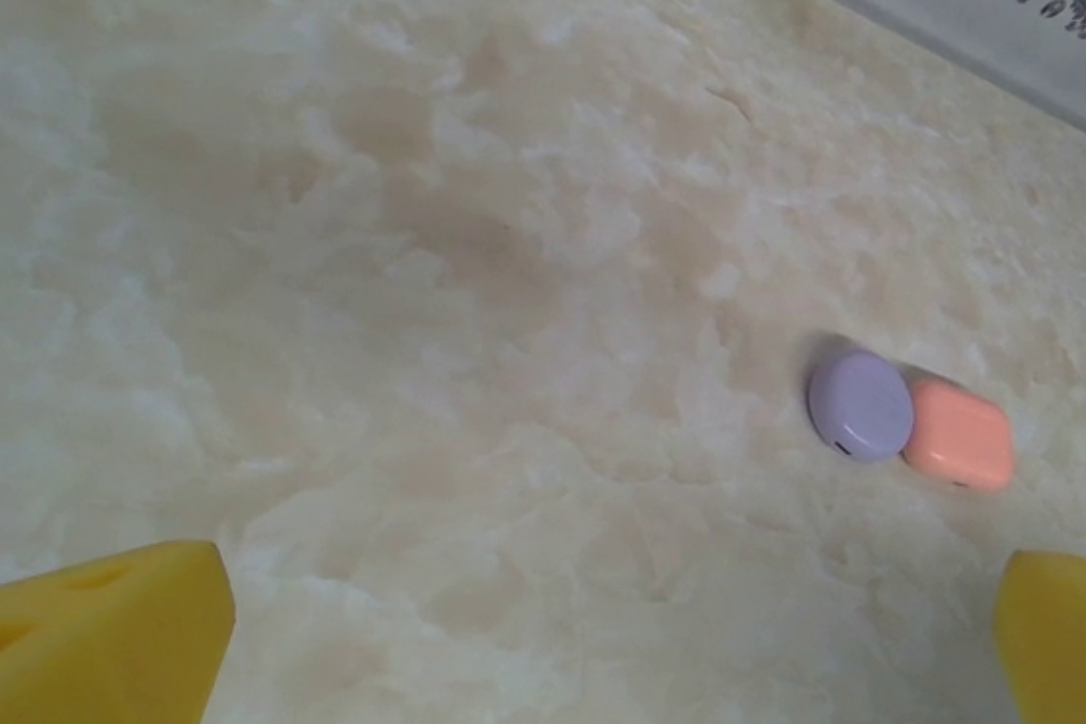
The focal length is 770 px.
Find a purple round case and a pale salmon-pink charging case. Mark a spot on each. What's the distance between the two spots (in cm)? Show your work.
Purple round case: at (860, 404), depth: about 32.3 cm
Pale salmon-pink charging case: at (960, 440), depth: about 34.0 cm
Offset across the image: about 5.4 cm
Depth offset = 34.0 - 32.3 = 1.7 cm
Distance = sqrt(offset across the image^2 + depth offset^2) = sqrt(5.4^2 + 1.7^2) = 5.7 cm
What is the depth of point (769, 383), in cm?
33.1
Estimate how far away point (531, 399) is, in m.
0.280
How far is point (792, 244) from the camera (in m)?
0.369
